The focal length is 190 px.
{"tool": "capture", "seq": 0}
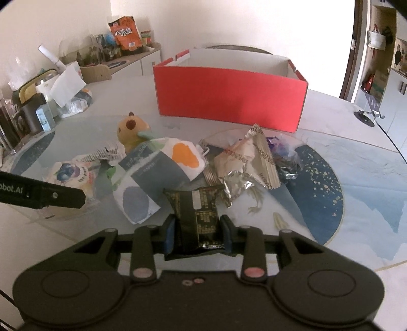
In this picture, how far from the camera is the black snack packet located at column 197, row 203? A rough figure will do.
14 cm
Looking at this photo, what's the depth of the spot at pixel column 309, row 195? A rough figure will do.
23 cm
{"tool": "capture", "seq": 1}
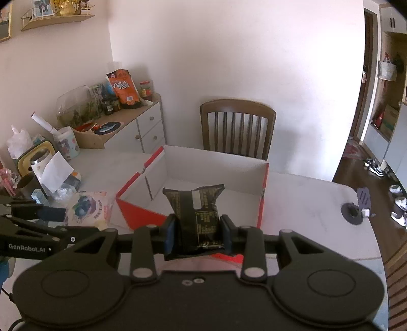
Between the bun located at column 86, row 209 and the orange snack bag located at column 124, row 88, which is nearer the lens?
The bun
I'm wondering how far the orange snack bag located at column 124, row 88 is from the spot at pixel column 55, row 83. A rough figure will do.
42 cm
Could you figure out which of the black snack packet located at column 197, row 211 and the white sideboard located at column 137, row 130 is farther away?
The white sideboard
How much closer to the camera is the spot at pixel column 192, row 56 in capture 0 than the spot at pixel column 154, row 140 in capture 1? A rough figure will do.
74 cm
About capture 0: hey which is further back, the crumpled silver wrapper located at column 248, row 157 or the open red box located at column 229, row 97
The open red box
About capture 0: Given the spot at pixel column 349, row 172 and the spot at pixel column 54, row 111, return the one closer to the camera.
The spot at pixel column 349, row 172
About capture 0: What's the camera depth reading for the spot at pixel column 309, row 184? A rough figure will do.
24 cm
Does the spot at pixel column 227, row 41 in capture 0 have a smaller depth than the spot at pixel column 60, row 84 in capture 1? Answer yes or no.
No
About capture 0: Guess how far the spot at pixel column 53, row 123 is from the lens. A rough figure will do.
40 cm
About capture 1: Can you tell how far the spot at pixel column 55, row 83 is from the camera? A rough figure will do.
66 cm
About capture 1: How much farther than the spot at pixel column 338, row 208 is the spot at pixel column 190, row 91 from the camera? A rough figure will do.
69 cm
